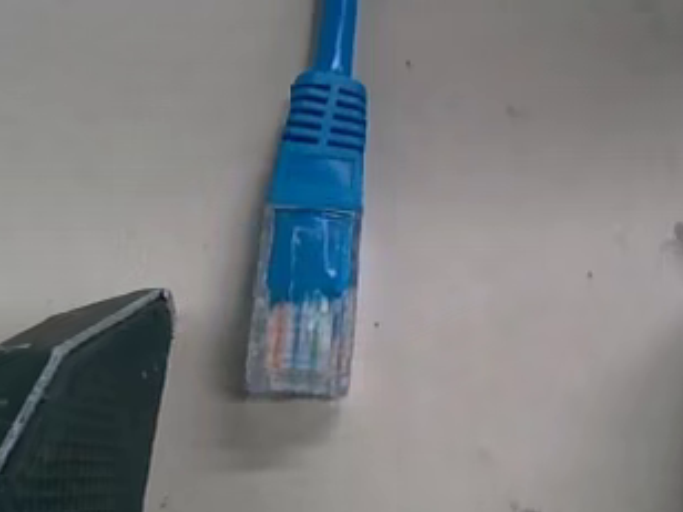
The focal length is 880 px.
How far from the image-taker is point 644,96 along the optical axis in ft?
0.373

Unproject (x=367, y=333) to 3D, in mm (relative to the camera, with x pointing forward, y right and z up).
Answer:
(106, 3, -9)

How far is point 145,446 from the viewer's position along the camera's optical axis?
86 millimetres

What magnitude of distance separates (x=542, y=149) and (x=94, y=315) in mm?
59

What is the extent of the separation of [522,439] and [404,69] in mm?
51

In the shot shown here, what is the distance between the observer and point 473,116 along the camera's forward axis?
11.4 centimetres

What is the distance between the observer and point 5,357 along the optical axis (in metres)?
0.075

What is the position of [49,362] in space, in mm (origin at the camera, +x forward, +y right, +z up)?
(74, -24, -9)

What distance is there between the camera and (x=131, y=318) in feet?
0.288

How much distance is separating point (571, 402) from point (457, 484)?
16 mm

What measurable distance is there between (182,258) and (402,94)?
35 millimetres

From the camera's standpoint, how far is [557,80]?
11.5cm

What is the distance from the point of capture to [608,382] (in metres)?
0.102

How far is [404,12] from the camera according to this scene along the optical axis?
0.390 ft

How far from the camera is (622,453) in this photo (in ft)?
0.323

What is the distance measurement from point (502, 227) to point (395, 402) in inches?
1.01

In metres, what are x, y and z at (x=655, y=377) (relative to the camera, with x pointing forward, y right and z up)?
(0.101, 0.037, -0.015)

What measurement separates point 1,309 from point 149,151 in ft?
0.089
